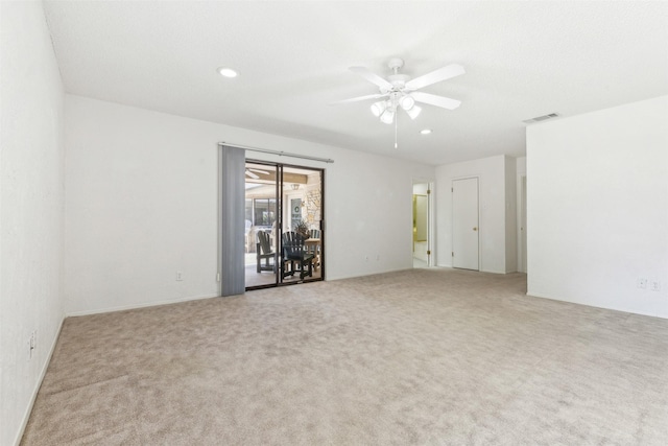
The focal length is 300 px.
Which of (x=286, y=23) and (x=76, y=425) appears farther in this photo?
(x=286, y=23)

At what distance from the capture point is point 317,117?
4.13 m

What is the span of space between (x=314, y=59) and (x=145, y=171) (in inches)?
104

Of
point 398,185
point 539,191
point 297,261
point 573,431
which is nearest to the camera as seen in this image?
point 573,431

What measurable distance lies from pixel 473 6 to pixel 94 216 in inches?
166

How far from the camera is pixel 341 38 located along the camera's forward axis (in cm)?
233

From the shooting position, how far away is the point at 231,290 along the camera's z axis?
4.41 meters

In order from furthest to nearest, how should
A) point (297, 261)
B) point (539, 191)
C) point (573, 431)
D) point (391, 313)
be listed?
point (297, 261)
point (539, 191)
point (391, 313)
point (573, 431)

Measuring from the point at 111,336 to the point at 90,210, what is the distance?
1578mm

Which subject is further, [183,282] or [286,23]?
[183,282]

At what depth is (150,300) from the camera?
3.87 metres

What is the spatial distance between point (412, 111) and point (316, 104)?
126 centimetres

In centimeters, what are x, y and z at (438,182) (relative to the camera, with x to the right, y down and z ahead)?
(259, -101, 753)

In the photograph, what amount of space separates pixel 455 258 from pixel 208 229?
18.0 feet

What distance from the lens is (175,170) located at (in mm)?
4070

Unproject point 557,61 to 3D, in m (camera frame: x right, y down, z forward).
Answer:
(1.95, -1.41, 2.65)

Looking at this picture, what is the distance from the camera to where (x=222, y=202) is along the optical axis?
4379 millimetres

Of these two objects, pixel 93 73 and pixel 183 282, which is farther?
pixel 183 282

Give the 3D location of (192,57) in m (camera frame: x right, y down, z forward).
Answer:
(-1.23, -1.43, 2.64)

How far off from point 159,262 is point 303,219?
2474mm

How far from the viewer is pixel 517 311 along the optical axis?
3.63m

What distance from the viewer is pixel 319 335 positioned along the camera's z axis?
9.41 ft

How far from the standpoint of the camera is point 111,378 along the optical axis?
6.81 ft
